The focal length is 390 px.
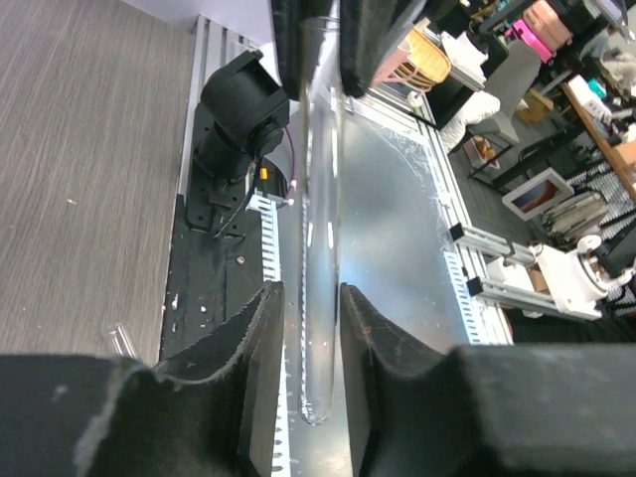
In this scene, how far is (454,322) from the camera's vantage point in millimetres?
619

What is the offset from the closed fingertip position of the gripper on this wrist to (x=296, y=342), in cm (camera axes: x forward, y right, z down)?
(28.7, -2.2, 9.6)

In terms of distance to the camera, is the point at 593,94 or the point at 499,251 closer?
the point at 499,251

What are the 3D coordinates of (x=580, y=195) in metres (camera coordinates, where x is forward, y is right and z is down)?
(3.490, 2.366, -0.410)

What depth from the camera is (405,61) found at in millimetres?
850

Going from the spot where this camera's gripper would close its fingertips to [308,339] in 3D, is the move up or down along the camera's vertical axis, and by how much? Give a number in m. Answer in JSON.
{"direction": "down", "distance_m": 0.018}

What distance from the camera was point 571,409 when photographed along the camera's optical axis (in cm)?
3.1

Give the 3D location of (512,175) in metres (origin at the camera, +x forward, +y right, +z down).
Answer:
(3.290, 1.639, -0.553)

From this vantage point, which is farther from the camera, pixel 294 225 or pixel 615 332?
pixel 615 332

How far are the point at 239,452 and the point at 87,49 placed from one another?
554 mm

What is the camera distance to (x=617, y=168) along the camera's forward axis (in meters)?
2.288

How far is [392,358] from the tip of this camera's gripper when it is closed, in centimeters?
7.6

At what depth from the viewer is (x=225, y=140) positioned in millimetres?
429

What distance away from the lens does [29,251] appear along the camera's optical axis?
0.329m

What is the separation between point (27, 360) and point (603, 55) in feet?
21.530

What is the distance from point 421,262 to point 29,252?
20.72 inches

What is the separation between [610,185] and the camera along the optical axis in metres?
3.527

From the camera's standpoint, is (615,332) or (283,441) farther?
(615,332)

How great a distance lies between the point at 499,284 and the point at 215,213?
0.522 meters

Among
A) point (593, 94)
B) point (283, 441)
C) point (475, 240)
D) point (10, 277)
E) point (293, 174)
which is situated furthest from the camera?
point (593, 94)

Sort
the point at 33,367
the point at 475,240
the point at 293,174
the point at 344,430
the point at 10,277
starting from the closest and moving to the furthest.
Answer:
the point at 33,367
the point at 10,277
the point at 344,430
the point at 293,174
the point at 475,240

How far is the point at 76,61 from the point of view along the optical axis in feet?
1.484

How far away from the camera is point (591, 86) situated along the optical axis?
8.641 feet

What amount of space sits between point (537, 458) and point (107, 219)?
0.420 m

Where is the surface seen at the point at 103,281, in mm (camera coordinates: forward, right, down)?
(352, -195, 37)

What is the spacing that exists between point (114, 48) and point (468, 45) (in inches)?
44.17

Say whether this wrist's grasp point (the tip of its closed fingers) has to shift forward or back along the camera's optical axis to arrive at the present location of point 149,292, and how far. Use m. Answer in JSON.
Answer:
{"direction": "forward", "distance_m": 0.222}
